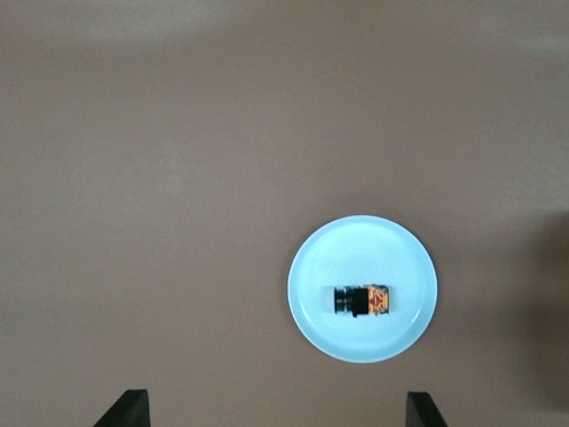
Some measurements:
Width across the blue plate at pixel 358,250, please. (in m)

~0.186 meters

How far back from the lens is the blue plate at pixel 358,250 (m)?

~0.554 meters

